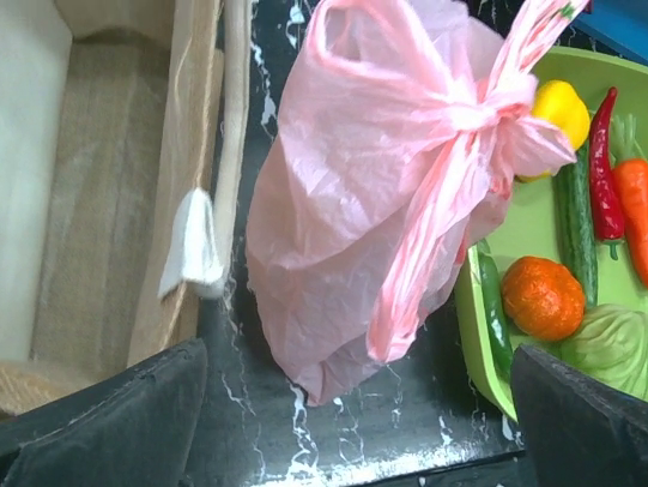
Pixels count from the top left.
> Which direction, right or left, in the camera's frame, would you tell someone to slide the cabbage at column 618, row 348 so it sits level with the gripper side to side?
left
> If this image were projected onto a see-through screen, is the cabbage at column 618, row 348 on the right or left for viewers behind the screen?
left
